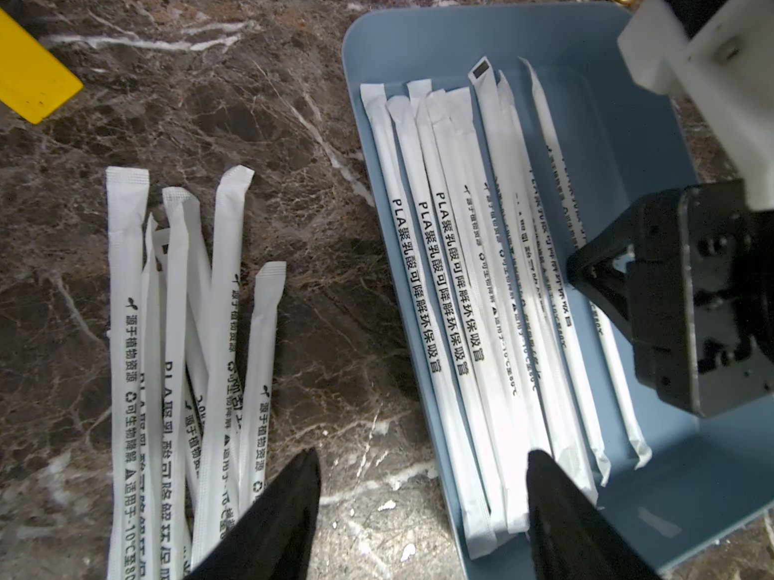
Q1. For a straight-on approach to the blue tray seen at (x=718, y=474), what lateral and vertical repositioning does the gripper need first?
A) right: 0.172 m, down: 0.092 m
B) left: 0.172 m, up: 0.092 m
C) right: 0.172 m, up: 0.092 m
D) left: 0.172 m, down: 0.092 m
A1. A

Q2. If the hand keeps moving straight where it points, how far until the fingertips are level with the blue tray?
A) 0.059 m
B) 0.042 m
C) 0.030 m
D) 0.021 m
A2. A

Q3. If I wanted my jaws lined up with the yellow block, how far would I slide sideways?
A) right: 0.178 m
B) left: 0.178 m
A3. B

